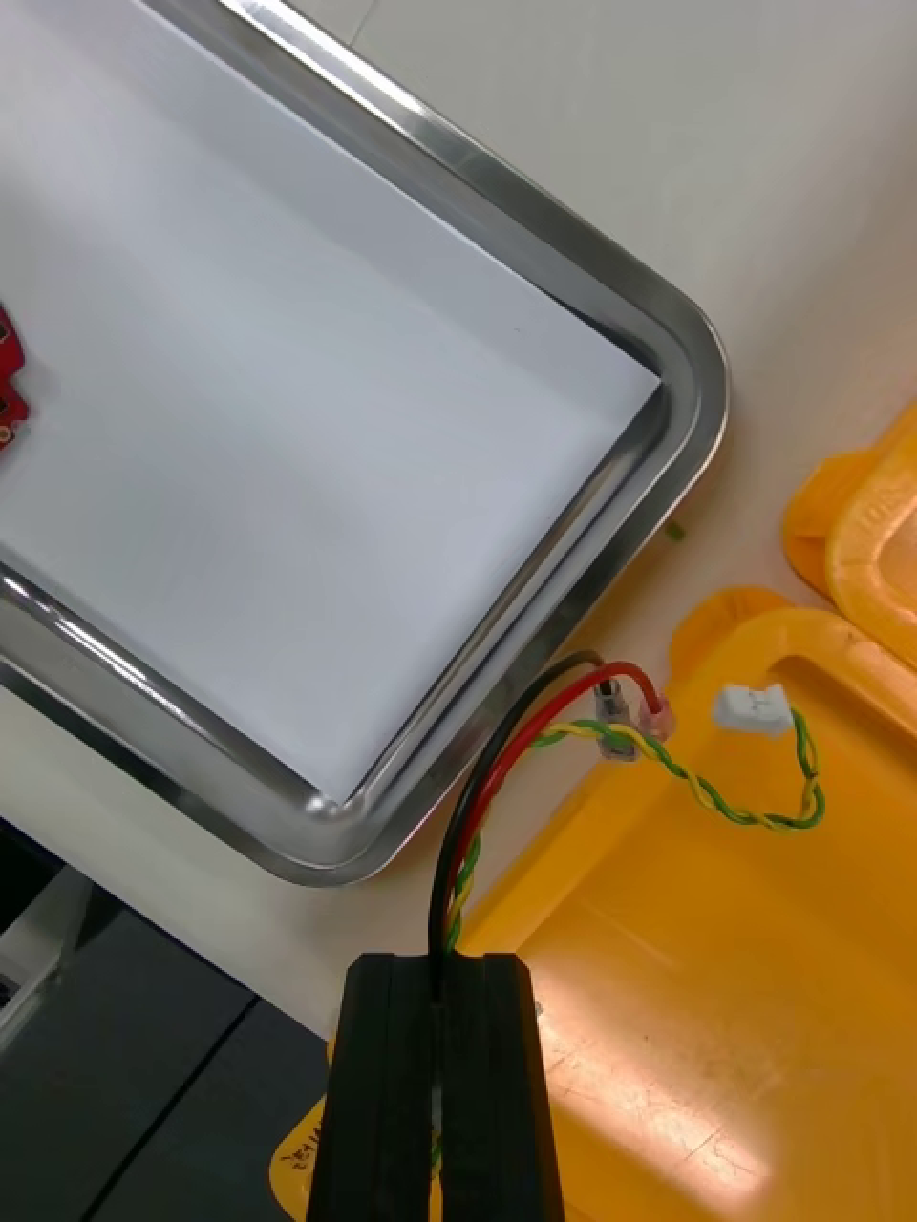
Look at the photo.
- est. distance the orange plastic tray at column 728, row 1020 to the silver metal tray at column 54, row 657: 32.2 cm
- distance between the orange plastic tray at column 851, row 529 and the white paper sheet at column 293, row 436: 19.2 cm
